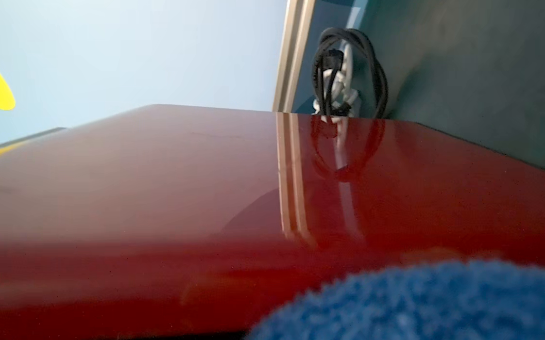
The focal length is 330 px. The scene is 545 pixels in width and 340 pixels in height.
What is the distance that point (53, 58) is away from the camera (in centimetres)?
54.7

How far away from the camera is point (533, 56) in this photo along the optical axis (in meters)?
0.11

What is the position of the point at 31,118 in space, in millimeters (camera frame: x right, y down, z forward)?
(-395, -81, 642)

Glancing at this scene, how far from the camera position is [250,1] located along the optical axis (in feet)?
1.48

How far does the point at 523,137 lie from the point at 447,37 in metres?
0.09

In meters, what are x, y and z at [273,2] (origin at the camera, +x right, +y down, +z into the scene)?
(0.005, -0.211, 0.447)

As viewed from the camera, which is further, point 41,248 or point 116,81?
point 116,81

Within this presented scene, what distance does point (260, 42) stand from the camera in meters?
0.50

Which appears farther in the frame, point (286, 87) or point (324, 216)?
point (286, 87)

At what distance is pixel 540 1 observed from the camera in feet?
0.36

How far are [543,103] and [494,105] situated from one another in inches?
1.02

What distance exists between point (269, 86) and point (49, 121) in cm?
38.6

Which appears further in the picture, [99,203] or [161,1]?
[161,1]

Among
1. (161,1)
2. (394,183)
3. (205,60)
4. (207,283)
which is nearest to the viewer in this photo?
(207,283)

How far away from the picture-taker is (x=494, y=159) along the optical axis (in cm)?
11.1

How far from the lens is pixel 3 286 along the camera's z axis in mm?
54

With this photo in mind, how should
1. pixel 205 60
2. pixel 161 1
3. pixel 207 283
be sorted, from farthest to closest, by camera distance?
pixel 205 60 > pixel 161 1 > pixel 207 283

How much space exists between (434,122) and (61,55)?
55.0 centimetres

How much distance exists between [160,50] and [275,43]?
0.17 meters

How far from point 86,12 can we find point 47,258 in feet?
1.71

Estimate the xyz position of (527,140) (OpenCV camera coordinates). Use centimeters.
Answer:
(9.8, -1.1, 10.9)

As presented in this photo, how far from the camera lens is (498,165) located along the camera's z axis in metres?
0.10

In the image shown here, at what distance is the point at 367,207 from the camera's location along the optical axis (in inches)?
2.73
